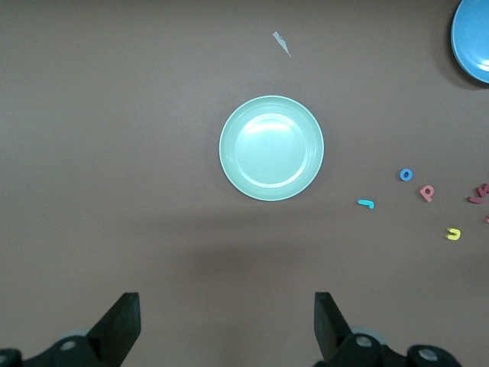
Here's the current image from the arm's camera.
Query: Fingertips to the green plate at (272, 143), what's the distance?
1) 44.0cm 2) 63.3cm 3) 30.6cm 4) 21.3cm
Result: 1
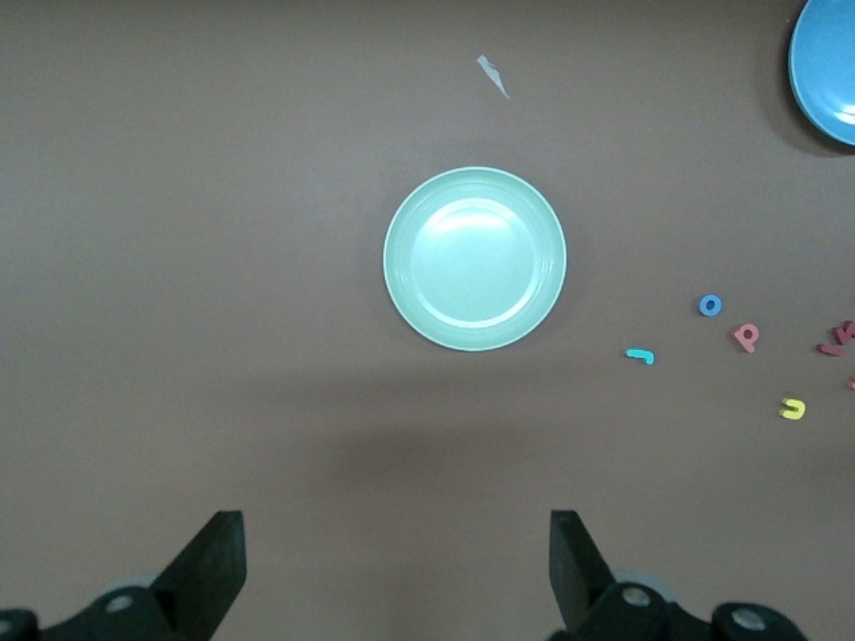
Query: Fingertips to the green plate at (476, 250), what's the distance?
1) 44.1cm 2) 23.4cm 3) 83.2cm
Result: 1
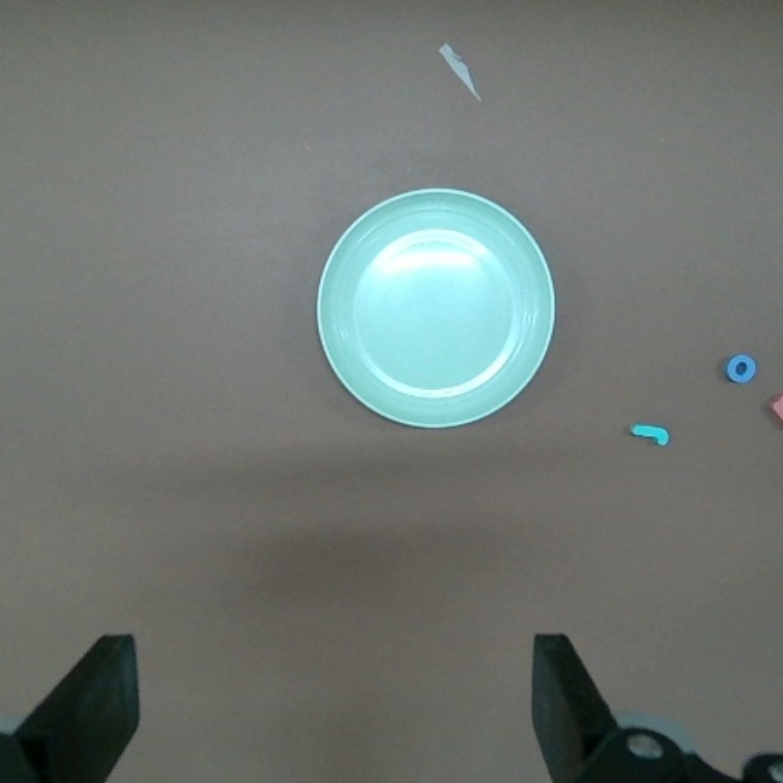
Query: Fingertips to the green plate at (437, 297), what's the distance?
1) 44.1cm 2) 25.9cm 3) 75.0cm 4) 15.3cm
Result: 1
